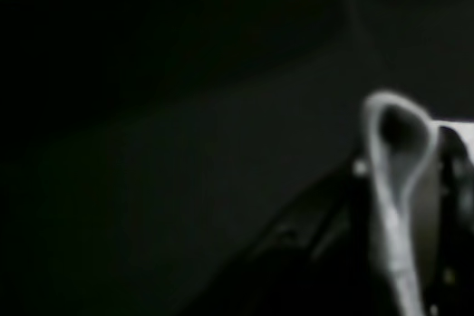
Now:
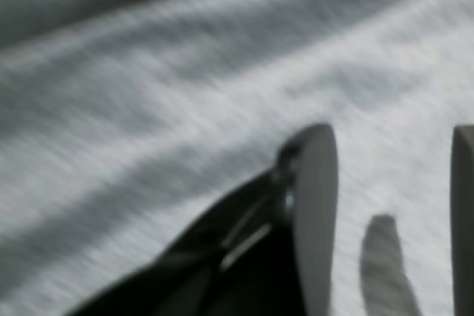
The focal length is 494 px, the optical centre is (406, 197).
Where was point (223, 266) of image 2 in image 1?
on the gripper
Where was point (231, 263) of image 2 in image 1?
on the gripper
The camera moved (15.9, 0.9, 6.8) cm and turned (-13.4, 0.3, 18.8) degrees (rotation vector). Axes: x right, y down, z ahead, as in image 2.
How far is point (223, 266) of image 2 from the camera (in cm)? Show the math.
Same point in image 1: it moves with the camera, so can't triangulate
Depth by eye: about 7.7 cm
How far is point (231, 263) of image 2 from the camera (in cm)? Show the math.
Same point in image 1: it moves with the camera, so can't triangulate
Depth by eye: about 7.8 cm
